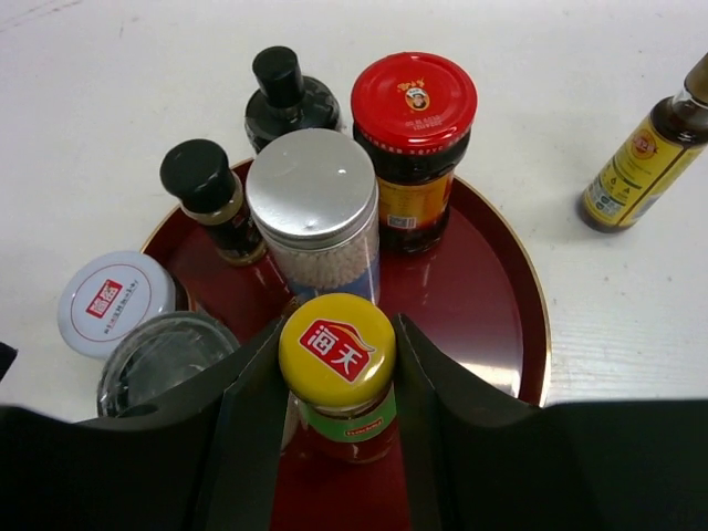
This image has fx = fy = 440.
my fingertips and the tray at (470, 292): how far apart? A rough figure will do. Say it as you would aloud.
Nineteen centimetres
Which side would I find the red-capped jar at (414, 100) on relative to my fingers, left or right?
Right
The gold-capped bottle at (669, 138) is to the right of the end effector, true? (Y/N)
Y
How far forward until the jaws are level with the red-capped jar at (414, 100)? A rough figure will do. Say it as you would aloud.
Thirteen centimetres
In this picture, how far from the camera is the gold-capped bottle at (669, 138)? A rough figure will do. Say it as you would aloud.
Twenty-five centimetres
